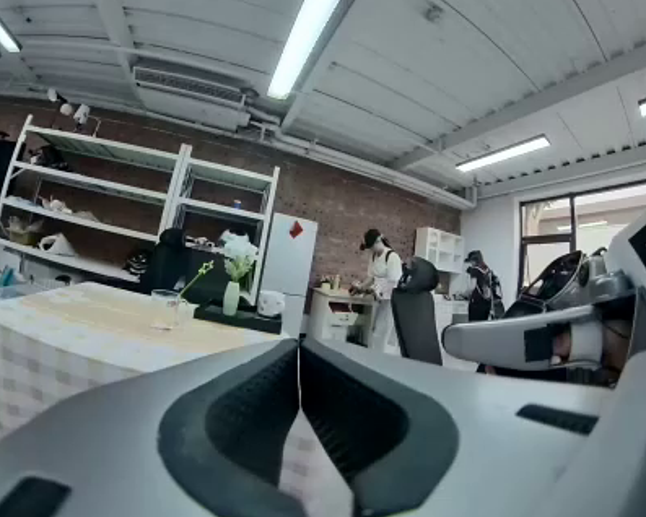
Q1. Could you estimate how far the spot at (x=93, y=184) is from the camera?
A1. 6.0 ft

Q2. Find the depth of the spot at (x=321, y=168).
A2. 11.1 ft

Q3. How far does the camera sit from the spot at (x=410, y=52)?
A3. 5.3 ft

